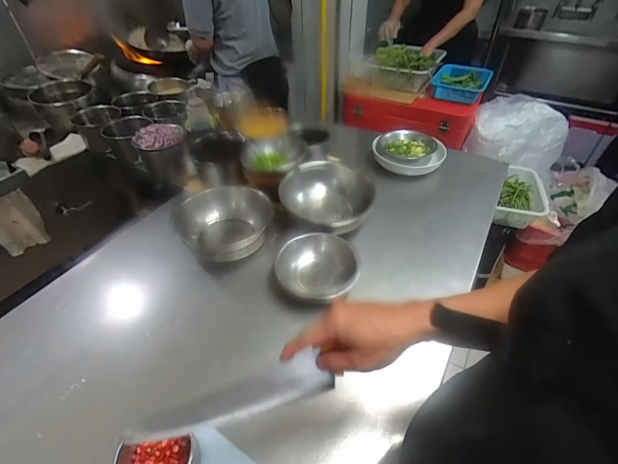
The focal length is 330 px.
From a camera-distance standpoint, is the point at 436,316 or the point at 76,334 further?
the point at 76,334

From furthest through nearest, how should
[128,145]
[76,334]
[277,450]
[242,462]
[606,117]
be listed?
1. [606,117]
2. [128,145]
3. [76,334]
4. [277,450]
5. [242,462]

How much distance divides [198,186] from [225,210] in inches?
8.53

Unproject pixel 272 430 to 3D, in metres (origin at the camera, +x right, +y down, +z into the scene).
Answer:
(-0.059, 0.320, 0.532)

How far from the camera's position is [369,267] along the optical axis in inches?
28.42

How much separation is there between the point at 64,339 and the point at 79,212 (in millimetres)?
947

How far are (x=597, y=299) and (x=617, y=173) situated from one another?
97.18 inches

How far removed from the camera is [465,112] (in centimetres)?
150.0

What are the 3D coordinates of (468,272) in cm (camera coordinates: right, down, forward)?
(35.5, 9.1, 73.2)

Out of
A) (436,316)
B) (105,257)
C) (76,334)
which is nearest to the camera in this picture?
(436,316)

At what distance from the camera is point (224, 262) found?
28.72 inches

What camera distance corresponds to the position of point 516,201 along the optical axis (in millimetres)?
1378

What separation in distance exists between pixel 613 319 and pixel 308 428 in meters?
0.49

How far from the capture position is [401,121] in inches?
65.34

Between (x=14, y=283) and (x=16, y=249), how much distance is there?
160 millimetres

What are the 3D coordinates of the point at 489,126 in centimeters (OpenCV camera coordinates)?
(85.6, -50.0, 156.4)

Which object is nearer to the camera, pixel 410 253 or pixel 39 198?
pixel 410 253

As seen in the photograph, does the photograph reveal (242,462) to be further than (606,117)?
No

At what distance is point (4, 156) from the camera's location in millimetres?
1390

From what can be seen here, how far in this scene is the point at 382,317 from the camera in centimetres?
36.9

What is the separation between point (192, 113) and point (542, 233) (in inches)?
63.11

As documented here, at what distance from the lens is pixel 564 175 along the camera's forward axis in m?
1.60

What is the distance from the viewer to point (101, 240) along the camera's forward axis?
5.064 feet
